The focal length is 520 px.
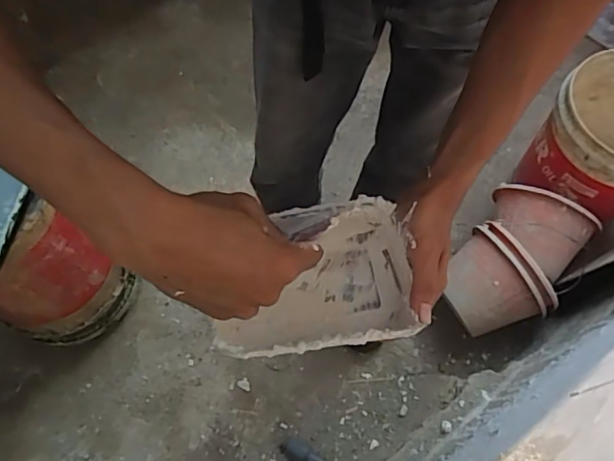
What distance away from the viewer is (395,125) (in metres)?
0.739

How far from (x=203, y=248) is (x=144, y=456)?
102.9cm

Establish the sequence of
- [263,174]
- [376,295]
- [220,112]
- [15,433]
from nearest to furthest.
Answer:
[376,295]
[263,174]
[15,433]
[220,112]

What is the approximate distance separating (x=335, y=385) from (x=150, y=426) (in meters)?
0.434

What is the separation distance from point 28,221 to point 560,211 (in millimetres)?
1068

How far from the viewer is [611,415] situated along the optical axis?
514 millimetres

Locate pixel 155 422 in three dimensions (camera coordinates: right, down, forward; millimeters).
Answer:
(-344, 437, 1176)

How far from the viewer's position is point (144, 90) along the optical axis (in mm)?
1663

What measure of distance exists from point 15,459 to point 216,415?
450mm

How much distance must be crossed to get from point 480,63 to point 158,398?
1.054 metres

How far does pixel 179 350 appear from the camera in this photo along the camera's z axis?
1.238m

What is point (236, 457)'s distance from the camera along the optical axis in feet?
3.775

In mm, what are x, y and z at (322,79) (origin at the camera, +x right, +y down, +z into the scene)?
(21, -197, 669)

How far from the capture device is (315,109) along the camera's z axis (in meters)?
0.745

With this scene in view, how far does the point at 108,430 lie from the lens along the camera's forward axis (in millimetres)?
1174

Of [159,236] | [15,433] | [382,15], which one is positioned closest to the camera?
[159,236]

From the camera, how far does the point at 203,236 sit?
299 mm

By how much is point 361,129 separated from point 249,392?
806 millimetres

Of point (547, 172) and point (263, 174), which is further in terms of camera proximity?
point (547, 172)

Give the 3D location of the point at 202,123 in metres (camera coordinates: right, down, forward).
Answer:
(-0.317, -0.325, 1.569)

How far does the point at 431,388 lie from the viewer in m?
1.200

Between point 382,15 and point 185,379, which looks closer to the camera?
point 382,15
